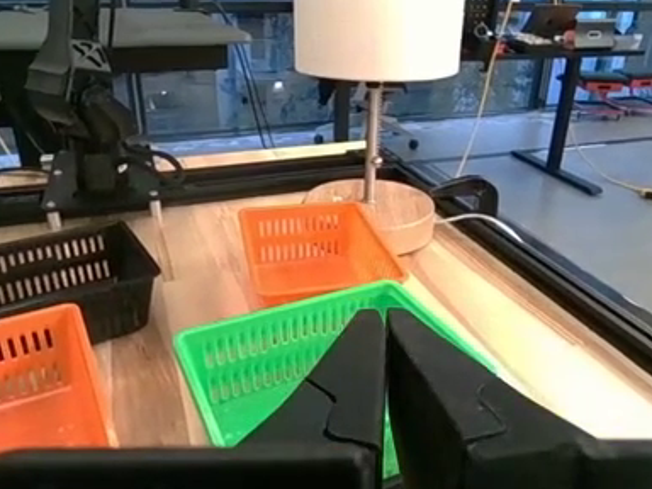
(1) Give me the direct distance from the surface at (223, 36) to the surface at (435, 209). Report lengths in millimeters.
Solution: Approximately 592 millimeters
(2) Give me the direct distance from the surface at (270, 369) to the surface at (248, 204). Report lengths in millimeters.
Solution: Approximately 319 millimeters
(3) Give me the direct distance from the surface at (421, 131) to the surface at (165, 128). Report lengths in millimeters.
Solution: Approximately 1678 millimeters
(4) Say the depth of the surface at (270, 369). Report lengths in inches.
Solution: Approximately 14.1 inches
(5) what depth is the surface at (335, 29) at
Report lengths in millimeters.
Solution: Approximately 454 millimeters
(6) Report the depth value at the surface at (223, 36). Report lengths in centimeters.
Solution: Approximately 99.6 centimeters
